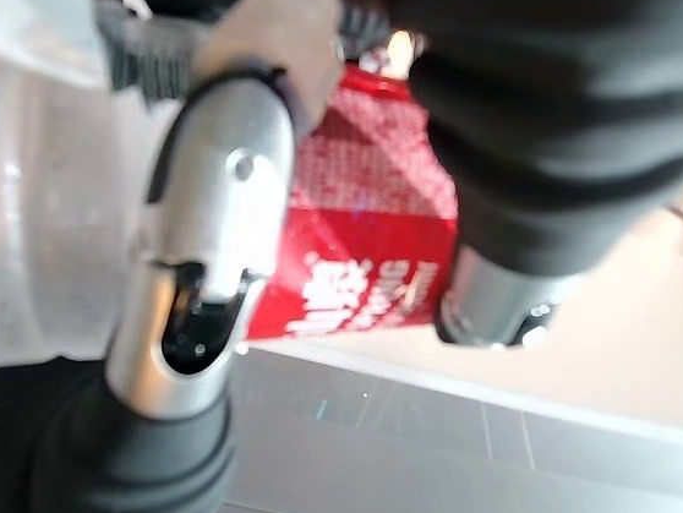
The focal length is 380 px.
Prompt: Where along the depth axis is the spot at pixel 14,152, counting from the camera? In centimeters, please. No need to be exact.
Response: 17 cm

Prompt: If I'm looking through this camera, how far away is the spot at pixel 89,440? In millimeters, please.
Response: 106 mm

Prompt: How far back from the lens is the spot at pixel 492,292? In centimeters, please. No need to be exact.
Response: 10 cm

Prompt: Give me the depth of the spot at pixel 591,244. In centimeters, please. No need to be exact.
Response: 9 cm

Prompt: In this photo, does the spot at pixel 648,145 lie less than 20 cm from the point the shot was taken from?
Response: Yes

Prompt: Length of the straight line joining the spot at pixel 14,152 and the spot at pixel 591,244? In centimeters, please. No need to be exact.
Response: 22 cm

